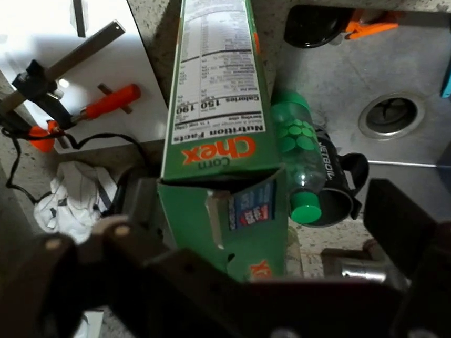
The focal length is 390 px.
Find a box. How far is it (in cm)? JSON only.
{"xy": [223, 194], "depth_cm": 19.0}
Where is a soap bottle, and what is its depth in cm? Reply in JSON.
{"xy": [290, 111], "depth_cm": 64.2}
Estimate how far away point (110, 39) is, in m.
0.45
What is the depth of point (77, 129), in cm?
55.7
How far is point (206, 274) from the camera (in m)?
0.09
